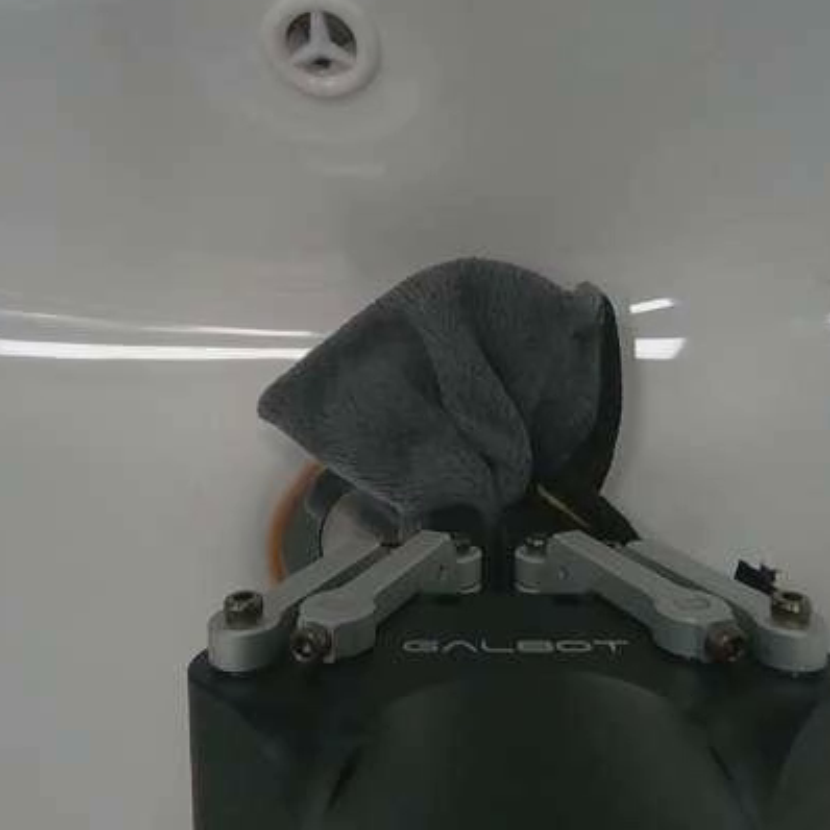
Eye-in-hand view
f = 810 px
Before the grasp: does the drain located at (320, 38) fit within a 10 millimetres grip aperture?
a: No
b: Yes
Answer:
a
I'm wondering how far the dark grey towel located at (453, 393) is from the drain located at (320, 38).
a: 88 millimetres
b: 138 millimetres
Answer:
a
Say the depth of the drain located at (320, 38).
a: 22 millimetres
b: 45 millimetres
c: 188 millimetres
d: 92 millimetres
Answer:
c
